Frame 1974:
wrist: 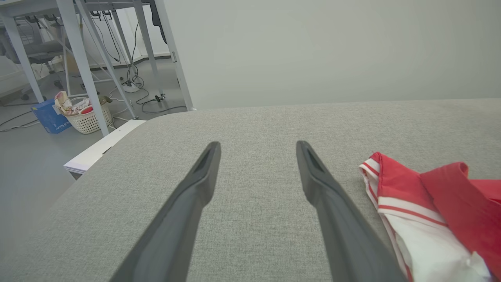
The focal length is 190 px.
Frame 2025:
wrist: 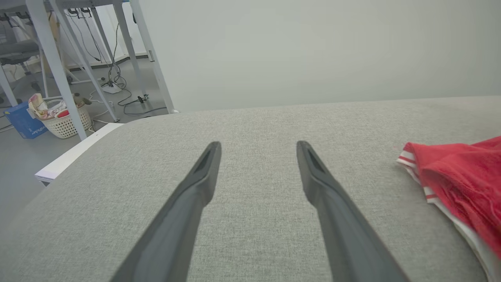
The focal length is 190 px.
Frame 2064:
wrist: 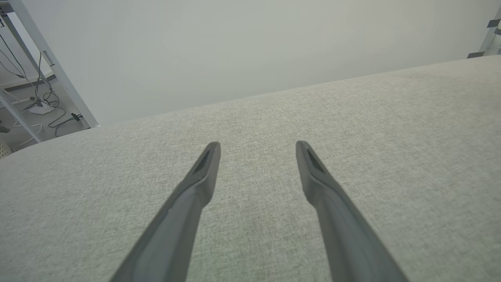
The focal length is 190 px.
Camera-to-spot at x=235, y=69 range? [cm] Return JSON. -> {"estimate_cm": 49.9}
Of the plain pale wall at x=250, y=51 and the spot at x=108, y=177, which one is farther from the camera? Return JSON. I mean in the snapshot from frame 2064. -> {"estimate": "plain pale wall at x=250, y=51"}
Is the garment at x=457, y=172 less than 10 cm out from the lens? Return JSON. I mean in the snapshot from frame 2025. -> {"estimate": false}
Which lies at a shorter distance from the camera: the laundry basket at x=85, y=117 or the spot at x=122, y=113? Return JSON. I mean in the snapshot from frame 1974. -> {"estimate": "laundry basket at x=85, y=117"}
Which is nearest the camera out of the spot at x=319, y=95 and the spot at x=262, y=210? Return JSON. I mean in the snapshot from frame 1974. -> {"estimate": "spot at x=262, y=210"}
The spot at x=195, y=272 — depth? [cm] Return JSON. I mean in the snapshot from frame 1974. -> {"estimate_cm": 17.7}
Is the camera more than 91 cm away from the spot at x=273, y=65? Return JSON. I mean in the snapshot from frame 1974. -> {"estimate": false}
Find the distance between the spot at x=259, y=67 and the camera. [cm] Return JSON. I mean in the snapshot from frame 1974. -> {"estimate_cm": 63.5}
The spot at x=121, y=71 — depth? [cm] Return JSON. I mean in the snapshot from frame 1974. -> {"estimate_cm": 243.3}
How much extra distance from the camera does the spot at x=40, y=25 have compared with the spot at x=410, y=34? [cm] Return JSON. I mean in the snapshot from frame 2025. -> {"estimate_cm": 20.0}
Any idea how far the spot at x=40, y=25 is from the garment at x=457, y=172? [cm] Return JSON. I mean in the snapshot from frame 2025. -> {"estimate_cm": 126.5}
